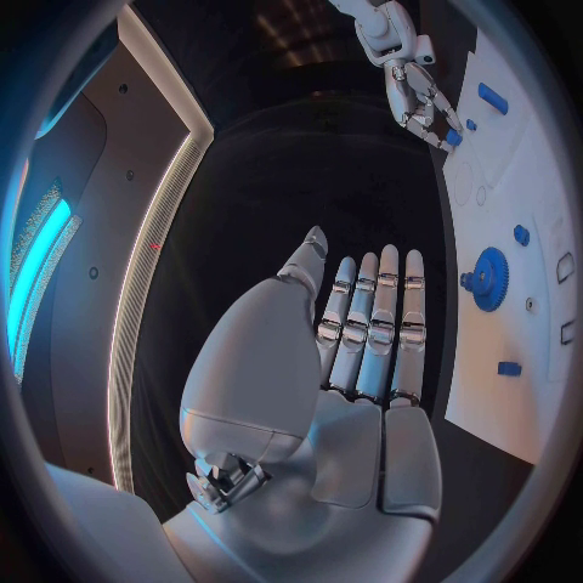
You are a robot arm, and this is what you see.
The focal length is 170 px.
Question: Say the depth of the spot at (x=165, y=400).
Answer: 677 mm

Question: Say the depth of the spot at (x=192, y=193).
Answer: 1103 mm

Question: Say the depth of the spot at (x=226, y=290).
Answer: 690 mm

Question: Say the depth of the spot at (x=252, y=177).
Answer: 834 mm

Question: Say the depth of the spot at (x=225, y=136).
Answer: 1202 mm

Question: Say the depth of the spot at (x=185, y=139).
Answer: 1134 mm

